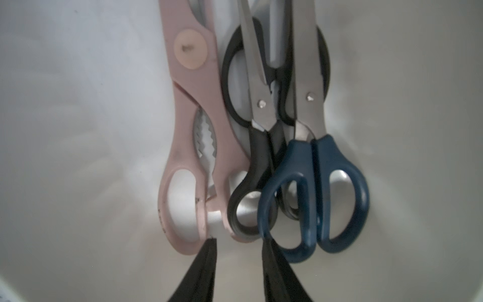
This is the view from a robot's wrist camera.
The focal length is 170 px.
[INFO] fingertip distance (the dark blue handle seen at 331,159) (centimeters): 6.8
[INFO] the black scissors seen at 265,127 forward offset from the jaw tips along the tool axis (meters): 0.026
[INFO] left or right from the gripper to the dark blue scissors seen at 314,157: right
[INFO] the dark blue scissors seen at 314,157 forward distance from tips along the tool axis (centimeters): 1.9
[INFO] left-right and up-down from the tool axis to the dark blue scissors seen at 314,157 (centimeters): right 4.0, up 4.3
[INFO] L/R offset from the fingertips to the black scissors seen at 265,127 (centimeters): right 1.4
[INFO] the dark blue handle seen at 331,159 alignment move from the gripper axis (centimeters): right 5.0, up 4.2
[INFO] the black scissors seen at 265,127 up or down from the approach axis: up
